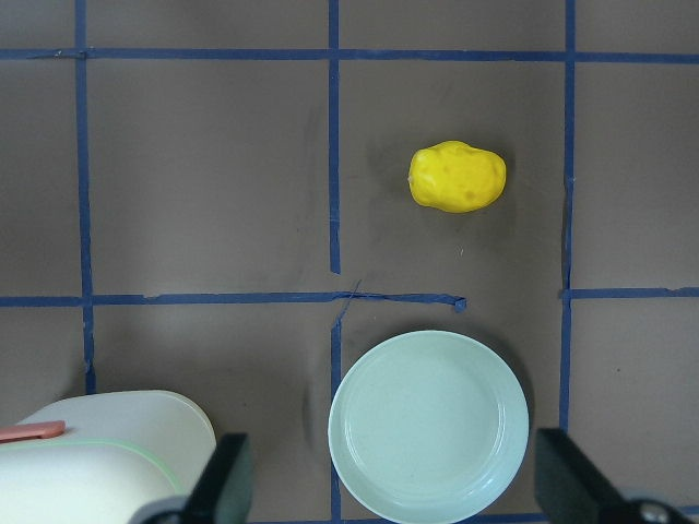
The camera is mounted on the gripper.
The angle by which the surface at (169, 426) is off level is 85°.
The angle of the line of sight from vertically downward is 5°.
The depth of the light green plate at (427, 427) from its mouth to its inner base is 1.2 cm.
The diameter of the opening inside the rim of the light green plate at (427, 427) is 18.9 cm.
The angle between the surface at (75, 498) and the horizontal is 6°.
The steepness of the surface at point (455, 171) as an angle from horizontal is 5°.
